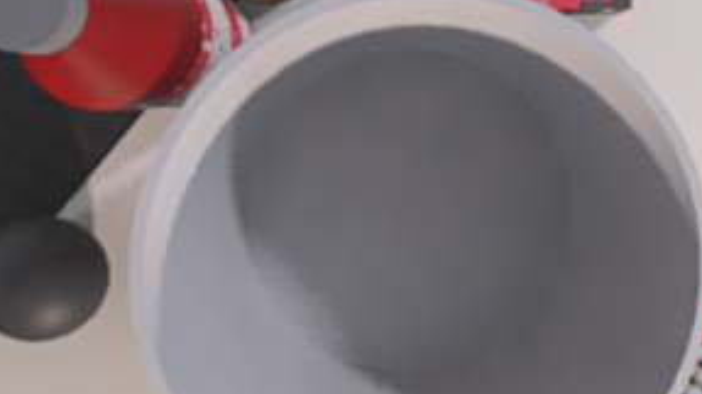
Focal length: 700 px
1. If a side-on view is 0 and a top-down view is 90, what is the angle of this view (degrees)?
approx. 82 degrees
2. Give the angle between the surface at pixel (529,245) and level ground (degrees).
approx. 0 degrees
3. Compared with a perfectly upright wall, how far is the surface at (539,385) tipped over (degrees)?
approx. 4 degrees
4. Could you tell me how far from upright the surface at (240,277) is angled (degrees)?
approx. 4 degrees
